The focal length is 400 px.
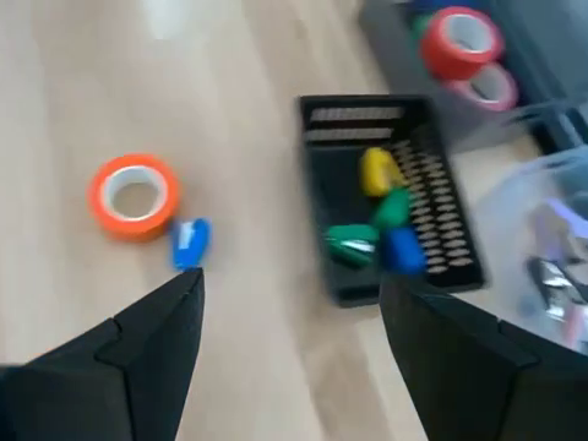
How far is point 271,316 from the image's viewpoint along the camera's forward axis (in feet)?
0.947

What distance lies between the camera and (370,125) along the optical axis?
0.336 m

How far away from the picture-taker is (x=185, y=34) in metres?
0.353

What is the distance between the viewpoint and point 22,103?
29.6 centimetres

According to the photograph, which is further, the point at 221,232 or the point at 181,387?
the point at 221,232

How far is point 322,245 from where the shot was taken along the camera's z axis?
273 mm

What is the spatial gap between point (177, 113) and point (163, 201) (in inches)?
3.63

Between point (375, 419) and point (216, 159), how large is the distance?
0.741 ft

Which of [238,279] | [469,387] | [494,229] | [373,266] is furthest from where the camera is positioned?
[494,229]

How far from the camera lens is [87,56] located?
0.323 metres

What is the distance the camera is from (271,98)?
351mm

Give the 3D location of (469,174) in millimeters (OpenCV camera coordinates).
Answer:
(158, -42, 373)

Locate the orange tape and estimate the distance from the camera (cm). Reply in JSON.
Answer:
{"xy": [134, 194], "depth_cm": 29.3}

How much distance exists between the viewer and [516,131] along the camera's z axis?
0.369 meters

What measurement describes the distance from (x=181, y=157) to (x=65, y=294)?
0.133 m

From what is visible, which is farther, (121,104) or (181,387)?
(121,104)

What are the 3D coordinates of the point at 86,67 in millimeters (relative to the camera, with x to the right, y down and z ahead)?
(-175, -129, 319)

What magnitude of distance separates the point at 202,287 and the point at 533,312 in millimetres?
317
